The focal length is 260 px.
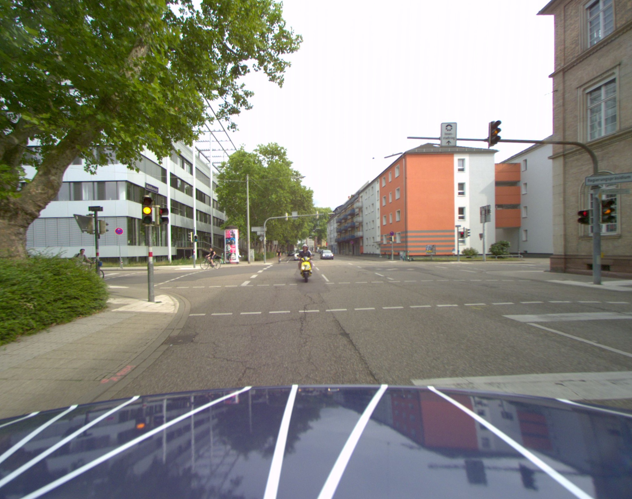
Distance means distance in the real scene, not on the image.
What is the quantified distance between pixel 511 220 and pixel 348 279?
98.9 feet

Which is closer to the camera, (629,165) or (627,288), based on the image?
(627,288)

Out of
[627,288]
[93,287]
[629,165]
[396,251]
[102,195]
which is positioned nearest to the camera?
[93,287]

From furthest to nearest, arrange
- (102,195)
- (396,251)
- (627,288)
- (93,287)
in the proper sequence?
(396,251) > (102,195) > (627,288) > (93,287)

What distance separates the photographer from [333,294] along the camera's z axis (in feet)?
30.8

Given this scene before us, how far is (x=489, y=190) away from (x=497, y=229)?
30.1ft

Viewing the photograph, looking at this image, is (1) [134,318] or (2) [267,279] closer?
(1) [134,318]

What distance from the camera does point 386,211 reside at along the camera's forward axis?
126ft

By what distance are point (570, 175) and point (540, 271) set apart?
5747 millimetres

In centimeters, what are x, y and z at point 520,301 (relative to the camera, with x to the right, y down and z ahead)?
(554, 143, 769)

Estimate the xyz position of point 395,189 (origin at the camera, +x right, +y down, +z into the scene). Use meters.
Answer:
(9.93, -7.62, 34.81)

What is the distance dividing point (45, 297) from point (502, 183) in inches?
1693

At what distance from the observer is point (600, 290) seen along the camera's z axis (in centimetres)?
1006

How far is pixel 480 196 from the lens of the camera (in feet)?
104

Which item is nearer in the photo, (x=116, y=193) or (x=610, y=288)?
(x=610, y=288)

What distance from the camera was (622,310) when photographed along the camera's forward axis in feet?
22.6

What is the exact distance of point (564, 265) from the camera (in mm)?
14051

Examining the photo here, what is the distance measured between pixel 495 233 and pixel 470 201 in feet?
15.2

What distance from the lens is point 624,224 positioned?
11821 mm

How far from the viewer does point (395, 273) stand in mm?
15814

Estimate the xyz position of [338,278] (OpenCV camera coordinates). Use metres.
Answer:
(1.11, 1.50, 13.77)

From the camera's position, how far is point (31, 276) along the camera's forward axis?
4692 mm

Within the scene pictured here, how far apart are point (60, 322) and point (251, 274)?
11663mm
